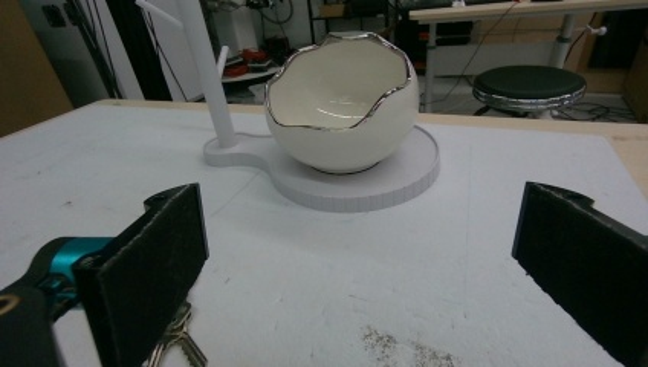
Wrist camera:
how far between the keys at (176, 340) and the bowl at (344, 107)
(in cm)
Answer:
25.2 centimetres
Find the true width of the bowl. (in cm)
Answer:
12.9 centimetres
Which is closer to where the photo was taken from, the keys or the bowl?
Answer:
the keys
